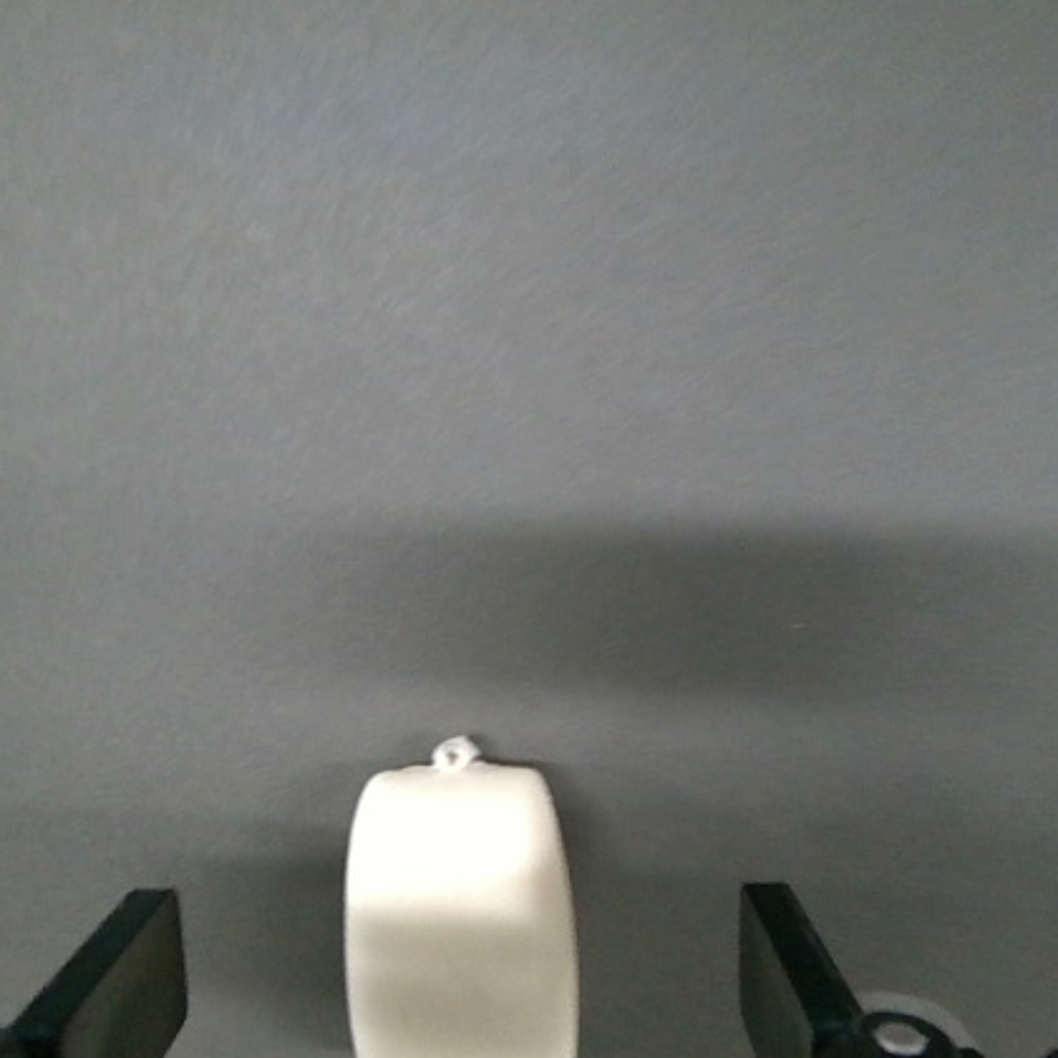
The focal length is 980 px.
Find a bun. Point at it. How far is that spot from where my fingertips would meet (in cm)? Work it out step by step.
Where the fingertips would meet: at (465, 951), depth: about 16.4 cm
Bun: at (459, 943), depth: about 15.5 cm
Ahead = object depth - fingertip depth = 15.5 - 16.4 = -0.9 cm
Right of the fingertips: about 0.0 cm
Down from the fingertips: about -0.5 cm
Straight-line distance = sqrt(ahead^2 + right^2 + down^2) = sqrt((-0.9)^2 + 0.0^2 + (-0.5)^2) = 1.0 cm
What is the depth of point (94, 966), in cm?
12.8
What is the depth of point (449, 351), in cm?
17.5
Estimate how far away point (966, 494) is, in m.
0.175
